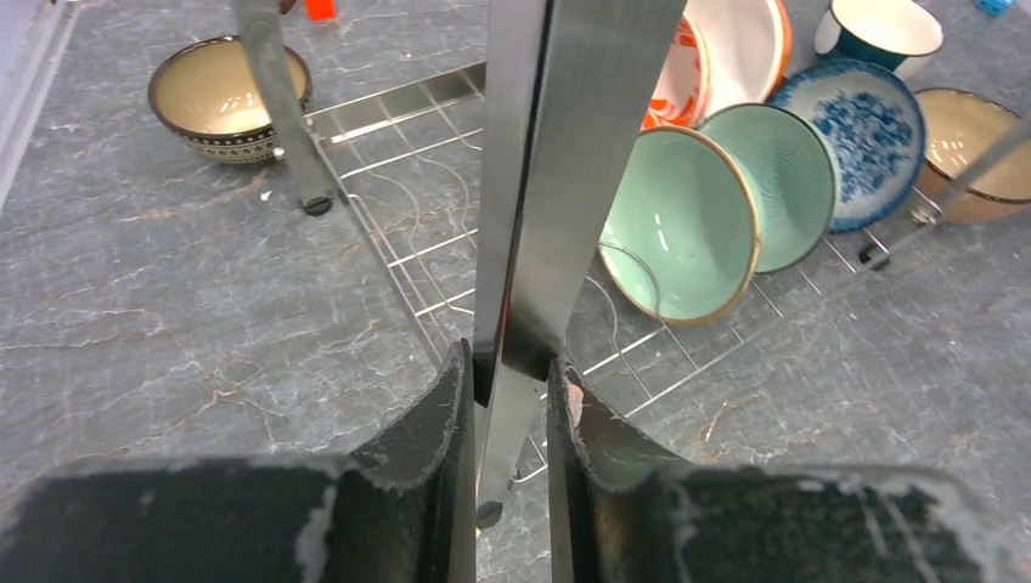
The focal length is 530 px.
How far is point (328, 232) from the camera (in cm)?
40.3
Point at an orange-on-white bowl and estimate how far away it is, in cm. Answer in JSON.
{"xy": [677, 103], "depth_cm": 37.2}
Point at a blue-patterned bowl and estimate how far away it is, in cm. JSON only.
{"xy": [846, 94], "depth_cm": 36.7}
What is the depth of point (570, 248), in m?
0.10
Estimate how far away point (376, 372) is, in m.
0.35
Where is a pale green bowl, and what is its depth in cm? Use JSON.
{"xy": [685, 213], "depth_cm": 34.8}
